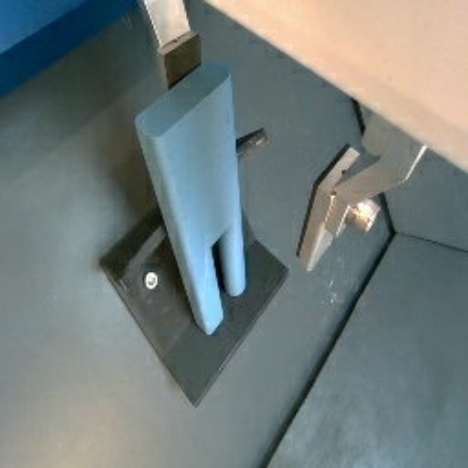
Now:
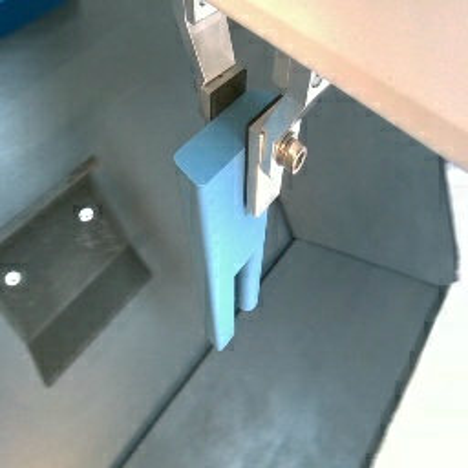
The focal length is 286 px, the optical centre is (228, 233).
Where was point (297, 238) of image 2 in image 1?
[397, 233]
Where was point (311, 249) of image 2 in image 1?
[415, 244]
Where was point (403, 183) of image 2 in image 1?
out of view
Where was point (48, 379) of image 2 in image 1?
[197, 397]
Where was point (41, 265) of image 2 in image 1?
[175, 264]
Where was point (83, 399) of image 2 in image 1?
[210, 419]
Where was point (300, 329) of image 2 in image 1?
[420, 331]
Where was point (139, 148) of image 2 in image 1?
hidden
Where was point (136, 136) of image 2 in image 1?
[258, 119]
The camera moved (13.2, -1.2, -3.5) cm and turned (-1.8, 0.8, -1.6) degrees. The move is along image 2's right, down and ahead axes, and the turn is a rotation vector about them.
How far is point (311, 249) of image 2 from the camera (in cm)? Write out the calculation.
Match in image 1: (415, 244)
Lens distortion: small
Without the rotation = (415, 244) rotated by (1.8, -0.8, 1.6) degrees = (409, 240)
Disparity in x = 409 - 311 = 98 px
Pixels from centre = 409 - 228 = 181 px
Depth = (focal length * move right - pixels from centre * move ahead) / disparity = (286 * 13.2 - 181 * (-3.5)) / 98 = (3775.2 - (-633.5)) / 98 = 4408.7 / 98 = 45.0 cm
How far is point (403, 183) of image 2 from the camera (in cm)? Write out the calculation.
Match in image 1: out of view, so can't triangulate
Estimated depth: about 38.4 cm
